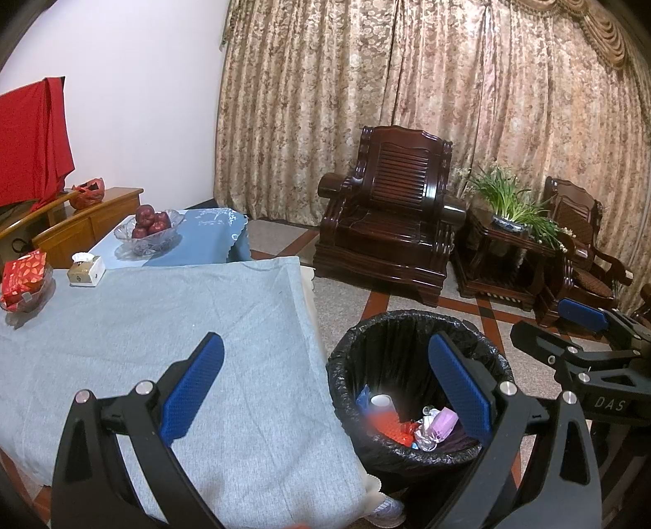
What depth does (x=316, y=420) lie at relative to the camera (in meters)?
0.306

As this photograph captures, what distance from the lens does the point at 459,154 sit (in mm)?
1683

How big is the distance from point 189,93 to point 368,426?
8.573ft

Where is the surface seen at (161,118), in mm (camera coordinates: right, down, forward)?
(-1354, -1209, 1526)

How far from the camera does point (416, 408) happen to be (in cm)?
52.4

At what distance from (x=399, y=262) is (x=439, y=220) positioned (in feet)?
1.081

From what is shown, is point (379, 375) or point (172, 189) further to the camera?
point (172, 189)

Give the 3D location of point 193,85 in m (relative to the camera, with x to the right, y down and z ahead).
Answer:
(-1.222, -1.659, 1.693)

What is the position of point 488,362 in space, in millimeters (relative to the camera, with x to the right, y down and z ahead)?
(318, 191, 396)

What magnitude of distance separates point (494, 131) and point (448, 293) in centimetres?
132.5

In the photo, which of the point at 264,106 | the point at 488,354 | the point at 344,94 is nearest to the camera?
the point at 488,354

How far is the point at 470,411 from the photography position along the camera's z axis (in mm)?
69

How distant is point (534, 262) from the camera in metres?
1.428

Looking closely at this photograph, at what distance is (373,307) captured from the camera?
1.365m

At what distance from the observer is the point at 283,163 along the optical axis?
221.7 cm

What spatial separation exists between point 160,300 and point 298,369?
14.48 inches

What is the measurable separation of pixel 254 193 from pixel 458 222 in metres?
1.884

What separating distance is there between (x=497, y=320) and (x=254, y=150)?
240.1 cm

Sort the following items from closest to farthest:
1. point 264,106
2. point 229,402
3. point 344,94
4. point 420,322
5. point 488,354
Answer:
point 229,402
point 488,354
point 420,322
point 344,94
point 264,106

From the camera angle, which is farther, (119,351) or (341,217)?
(341,217)

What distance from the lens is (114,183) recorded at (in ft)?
4.291

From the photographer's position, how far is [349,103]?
70.35 inches

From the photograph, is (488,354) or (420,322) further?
(420,322)
